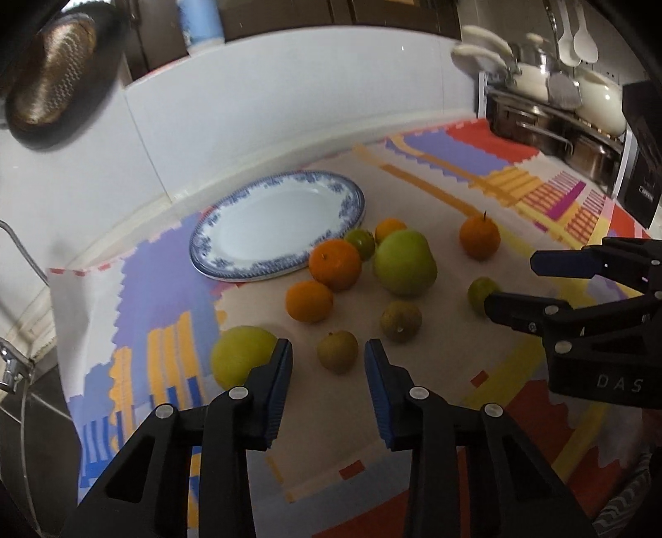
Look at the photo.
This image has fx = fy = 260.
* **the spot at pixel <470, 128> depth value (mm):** 454
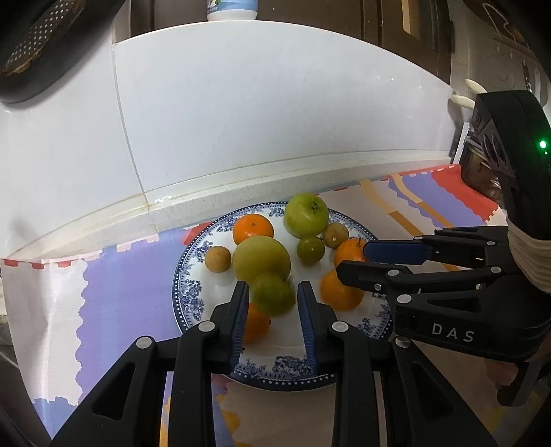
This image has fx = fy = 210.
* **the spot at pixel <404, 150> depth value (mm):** 343
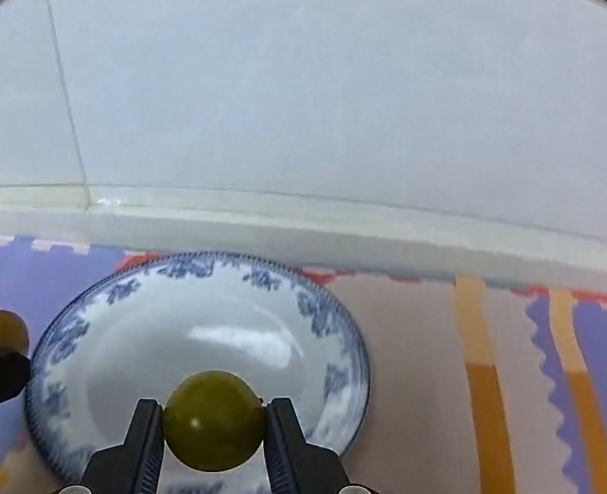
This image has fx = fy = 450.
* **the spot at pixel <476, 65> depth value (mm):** 268
